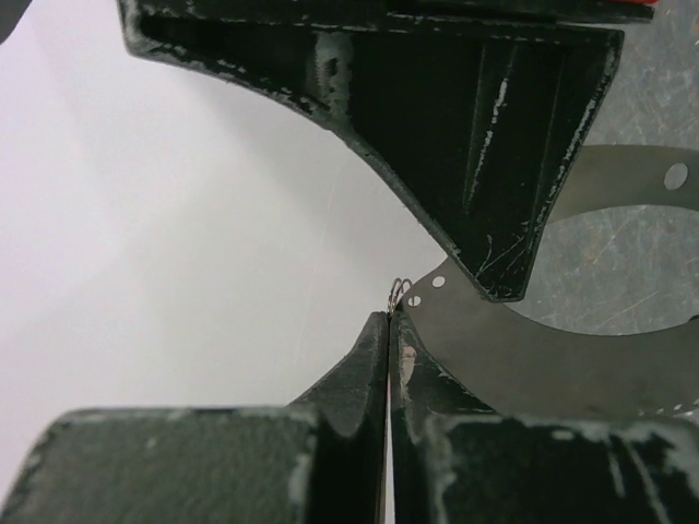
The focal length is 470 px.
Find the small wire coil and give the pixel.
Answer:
(399,288)

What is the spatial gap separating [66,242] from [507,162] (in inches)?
27.16

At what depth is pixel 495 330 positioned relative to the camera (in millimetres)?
158

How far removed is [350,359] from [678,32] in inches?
22.27

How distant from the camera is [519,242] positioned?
13.3 cm

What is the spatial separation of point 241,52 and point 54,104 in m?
0.744

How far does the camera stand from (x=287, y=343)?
72.1cm

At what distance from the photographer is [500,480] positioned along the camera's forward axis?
0.030 m

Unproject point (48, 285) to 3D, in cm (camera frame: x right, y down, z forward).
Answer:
(-38.8, 3.1, 65.0)

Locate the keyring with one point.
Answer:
[636, 366]

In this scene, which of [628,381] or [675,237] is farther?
[675,237]

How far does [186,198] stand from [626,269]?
596 millimetres

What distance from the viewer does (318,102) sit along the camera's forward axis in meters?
0.098

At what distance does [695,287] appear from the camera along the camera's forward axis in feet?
1.243

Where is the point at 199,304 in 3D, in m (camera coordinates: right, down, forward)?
(-0.212, 0.060, 0.698)

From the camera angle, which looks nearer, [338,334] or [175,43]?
[175,43]

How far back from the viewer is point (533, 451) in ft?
0.102

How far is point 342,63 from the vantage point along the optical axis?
96 mm

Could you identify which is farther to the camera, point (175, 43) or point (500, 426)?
point (175, 43)
